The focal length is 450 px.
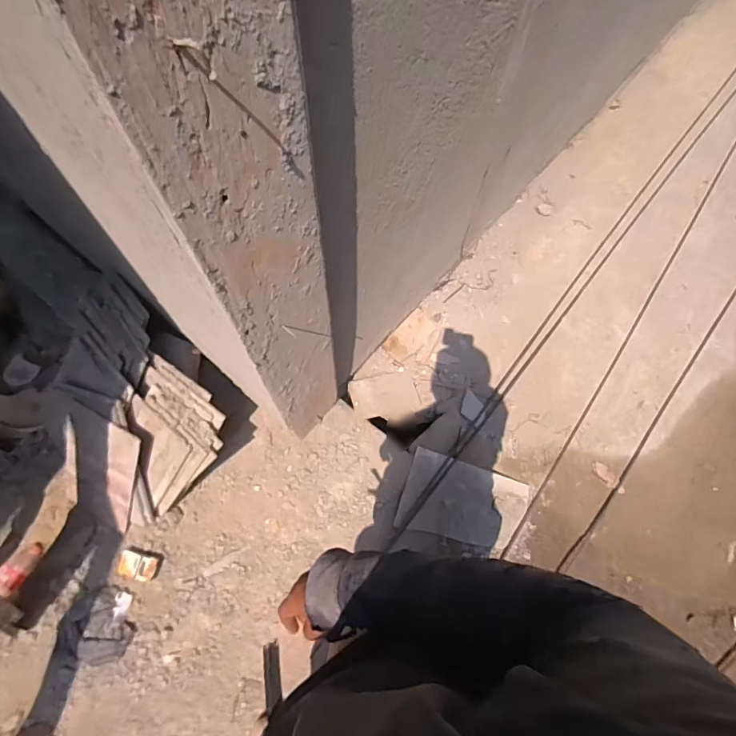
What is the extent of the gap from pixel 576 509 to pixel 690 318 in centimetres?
74.9

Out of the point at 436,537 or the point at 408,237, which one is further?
the point at 436,537

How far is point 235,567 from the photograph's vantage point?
122.0 cm

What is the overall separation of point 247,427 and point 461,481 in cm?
61.5

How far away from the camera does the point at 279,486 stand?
1267 millimetres

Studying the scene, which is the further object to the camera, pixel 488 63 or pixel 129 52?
pixel 488 63

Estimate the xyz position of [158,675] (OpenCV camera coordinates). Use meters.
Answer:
(-0.519, 0.764, 1.122)

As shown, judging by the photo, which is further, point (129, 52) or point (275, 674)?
point (275, 674)

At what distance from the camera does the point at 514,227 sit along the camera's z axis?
1.62 metres

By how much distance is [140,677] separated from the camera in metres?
1.11

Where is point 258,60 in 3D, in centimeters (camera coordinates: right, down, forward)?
(-9.4, -26.4, 38.8)

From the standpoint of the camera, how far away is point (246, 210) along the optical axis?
0.50m

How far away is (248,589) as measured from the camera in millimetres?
1211

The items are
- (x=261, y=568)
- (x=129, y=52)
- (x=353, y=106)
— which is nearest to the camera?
(x=129, y=52)

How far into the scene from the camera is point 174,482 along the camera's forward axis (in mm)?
1117

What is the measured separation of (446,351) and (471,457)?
1.143 ft

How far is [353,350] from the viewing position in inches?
49.00

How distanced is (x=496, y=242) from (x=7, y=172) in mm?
1589

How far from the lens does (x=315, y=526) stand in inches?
49.85

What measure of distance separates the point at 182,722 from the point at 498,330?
4.474 ft

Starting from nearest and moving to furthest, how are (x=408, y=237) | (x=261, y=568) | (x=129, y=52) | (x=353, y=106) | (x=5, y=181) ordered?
(x=129, y=52)
(x=353, y=106)
(x=408, y=237)
(x=261, y=568)
(x=5, y=181)

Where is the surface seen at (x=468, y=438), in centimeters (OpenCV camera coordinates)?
(29.4, 20.5, 132.1)

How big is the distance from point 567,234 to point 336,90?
4.296ft
